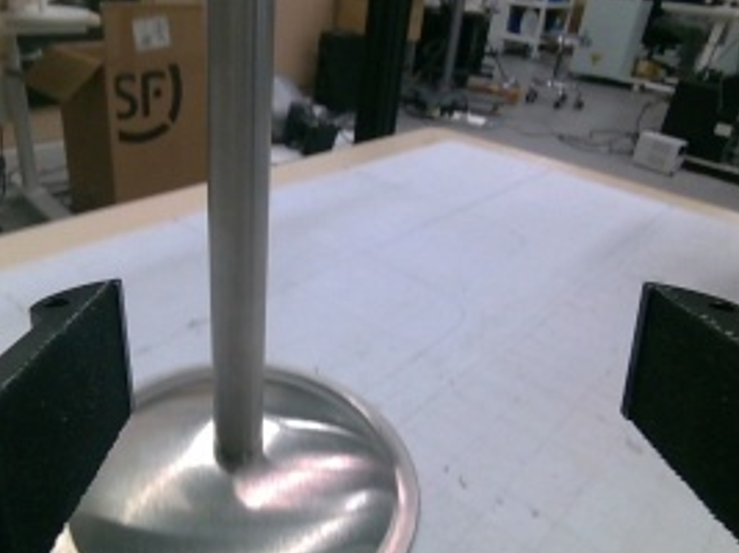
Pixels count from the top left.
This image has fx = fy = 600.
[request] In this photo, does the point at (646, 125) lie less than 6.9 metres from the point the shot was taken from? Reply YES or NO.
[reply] YES
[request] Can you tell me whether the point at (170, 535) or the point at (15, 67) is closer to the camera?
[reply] the point at (170, 535)
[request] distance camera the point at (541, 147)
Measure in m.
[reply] approx. 3.134 metres
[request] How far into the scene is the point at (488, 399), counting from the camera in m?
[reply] approx. 0.313 metres
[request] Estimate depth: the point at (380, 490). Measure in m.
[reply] approx. 0.241 metres
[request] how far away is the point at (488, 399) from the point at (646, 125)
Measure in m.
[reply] approx. 3.759 metres
